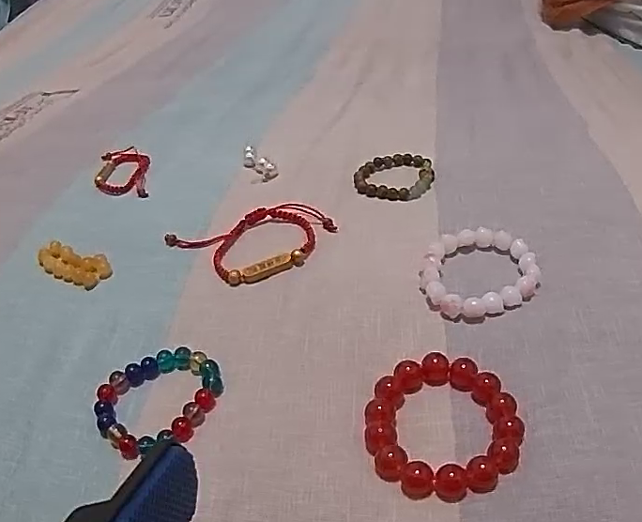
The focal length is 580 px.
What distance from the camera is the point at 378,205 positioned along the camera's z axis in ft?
1.281

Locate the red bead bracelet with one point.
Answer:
[444,428]

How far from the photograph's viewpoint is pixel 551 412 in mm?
239

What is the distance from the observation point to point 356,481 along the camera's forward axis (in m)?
0.225

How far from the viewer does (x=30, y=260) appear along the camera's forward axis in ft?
1.214

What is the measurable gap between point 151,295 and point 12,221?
183 mm

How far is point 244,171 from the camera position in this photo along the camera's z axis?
44.5 centimetres

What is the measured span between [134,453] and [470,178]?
297 millimetres

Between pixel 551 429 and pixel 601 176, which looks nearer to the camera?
pixel 551 429

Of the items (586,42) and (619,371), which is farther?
(586,42)

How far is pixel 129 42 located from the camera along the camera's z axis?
3.024ft

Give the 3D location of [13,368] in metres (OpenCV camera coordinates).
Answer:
(-0.178, 0.057, 0.292)

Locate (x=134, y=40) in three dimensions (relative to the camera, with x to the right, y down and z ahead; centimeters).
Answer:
(-34.0, -38.1, 93.2)

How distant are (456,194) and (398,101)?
20.8cm

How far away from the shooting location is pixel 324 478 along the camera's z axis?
0.227 metres

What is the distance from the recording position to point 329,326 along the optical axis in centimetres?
29.8

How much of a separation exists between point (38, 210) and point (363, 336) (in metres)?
0.295

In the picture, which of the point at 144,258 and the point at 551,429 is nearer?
the point at 551,429
